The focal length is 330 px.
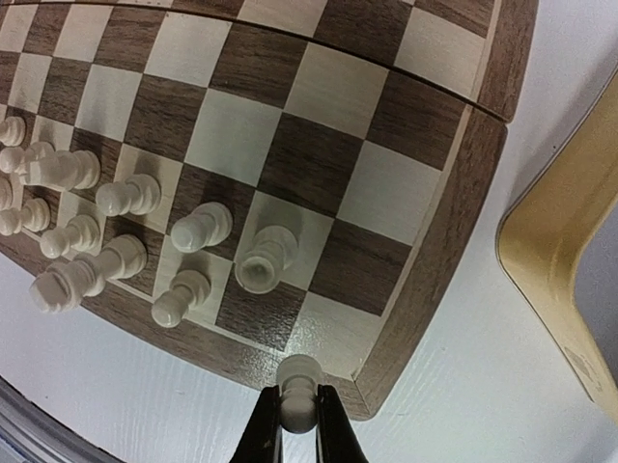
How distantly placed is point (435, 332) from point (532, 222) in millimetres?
70

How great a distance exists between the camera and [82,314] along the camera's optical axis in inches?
6.61

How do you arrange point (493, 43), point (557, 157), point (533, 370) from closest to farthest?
point (493, 43)
point (557, 157)
point (533, 370)

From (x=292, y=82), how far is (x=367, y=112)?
0.029 m

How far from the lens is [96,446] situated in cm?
19.6

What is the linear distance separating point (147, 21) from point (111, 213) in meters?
0.082

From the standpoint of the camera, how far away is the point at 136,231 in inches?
5.04

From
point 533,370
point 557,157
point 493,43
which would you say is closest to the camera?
point 493,43

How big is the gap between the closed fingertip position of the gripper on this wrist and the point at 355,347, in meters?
0.042

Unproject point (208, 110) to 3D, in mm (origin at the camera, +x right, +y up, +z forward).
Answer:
(-35, 45, 115)

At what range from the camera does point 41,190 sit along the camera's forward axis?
129mm

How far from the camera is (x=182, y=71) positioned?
0.113m

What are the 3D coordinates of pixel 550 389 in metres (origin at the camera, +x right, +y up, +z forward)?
(0.156, -0.099, 0.152)

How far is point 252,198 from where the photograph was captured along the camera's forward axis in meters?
0.121

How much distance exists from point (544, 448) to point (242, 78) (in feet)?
0.974

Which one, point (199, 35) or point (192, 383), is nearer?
point (199, 35)

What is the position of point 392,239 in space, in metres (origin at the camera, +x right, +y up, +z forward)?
(0.033, -0.003, 0.119)

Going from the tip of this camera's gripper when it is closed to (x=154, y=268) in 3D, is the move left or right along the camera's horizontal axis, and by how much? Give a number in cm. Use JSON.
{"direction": "left", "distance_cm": 6.2}

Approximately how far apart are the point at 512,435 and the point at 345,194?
0.648ft

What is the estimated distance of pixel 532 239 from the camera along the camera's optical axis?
0.111 meters

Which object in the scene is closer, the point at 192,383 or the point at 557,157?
the point at 557,157

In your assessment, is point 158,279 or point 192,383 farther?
point 192,383

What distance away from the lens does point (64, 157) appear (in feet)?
0.332

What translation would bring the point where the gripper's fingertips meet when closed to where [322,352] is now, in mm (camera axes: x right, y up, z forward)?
(9, 2, 37)

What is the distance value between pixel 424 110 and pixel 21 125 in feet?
0.612

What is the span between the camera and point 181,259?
0.420ft

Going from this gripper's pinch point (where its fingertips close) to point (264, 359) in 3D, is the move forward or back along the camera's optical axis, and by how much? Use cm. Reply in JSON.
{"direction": "forward", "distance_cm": 4.1}
